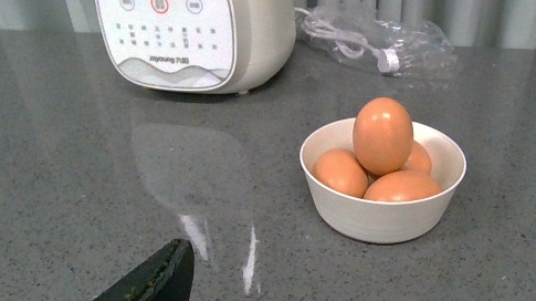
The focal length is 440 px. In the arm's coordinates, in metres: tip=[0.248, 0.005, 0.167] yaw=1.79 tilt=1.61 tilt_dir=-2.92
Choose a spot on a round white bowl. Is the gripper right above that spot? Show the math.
Round white bowl: at (382, 219)
Going straight down, the gripper lands: below the picture
Gap right in the picture: about 0.024 m
Gap up in the picture: about 0.150 m
Picture right, in the arm's axes = (cos(yaw), sin(yaw)) = (cos(1.79), sin(1.79)) = (-0.217, 0.976)
Picture up, in the arm's axes = (-sin(yaw), cos(yaw)) = (-0.976, -0.217)
Move = gap right * picture right + gap up * picture up = 0.024 * (-0.217, 0.976) + 0.150 * (-0.976, -0.217) = (-0.152, -0.009) m
New position = tip + move = (0.248, 0.005) + (-0.152, -0.009) = (0.096, -0.004) m
Distance to move = sqrt((-0.152)^2 + (-0.009)^2) = 0.152 m
Lined up (within 0.02 m)? 0.152 >= 0.02, so no
